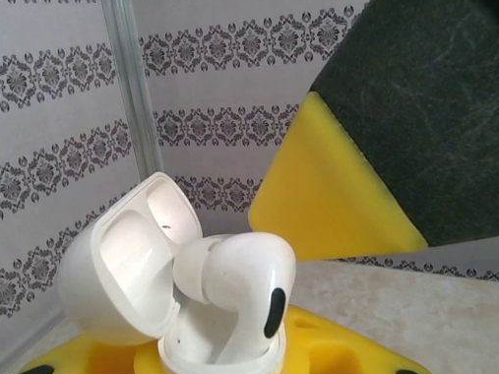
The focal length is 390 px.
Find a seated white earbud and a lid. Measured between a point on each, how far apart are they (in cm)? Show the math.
Seated white earbud: at (241, 275), depth ≈ 6.5 cm
Lid: at (116, 285), depth ≈ 5.8 cm
Offset in the image plane ≈ 1.9 cm
Depth offset = 6.5 - 5.8 = 0.7 cm
Total distance = sqrt(offset in the image plane^2 + depth offset^2) = sqrt(1.9^2 + 0.7^2) = 2.0 cm
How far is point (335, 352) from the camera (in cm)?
6.8
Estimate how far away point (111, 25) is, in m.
0.675
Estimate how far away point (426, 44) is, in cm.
6.7
